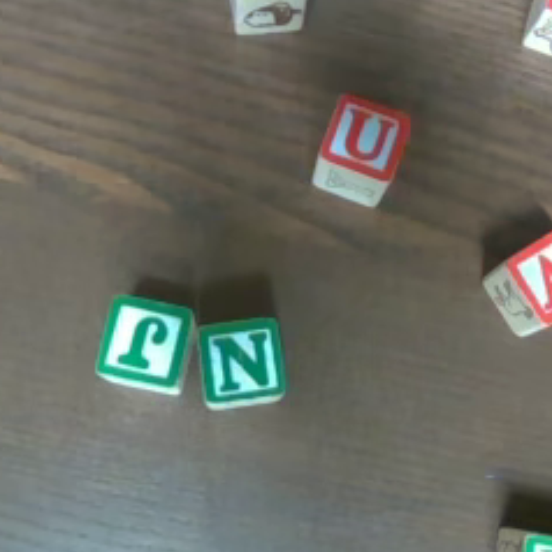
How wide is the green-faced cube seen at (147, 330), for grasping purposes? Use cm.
3.0
